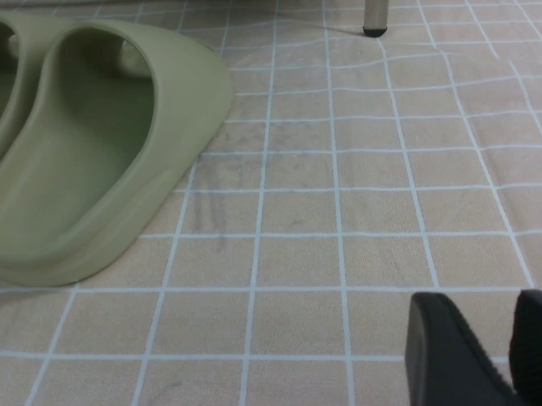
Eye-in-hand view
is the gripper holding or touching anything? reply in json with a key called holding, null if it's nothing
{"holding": null}

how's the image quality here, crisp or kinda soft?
a bit soft and grainy

Taking 90 cm as the threshold, is the rack leg near (375,17) beyond it from the camera?
Nope

What depth would a depth sensor at the camera report for point (189,120)?
Roughly 33.6 cm

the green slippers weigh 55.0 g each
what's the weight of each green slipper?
55.0 g

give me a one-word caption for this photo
tiles

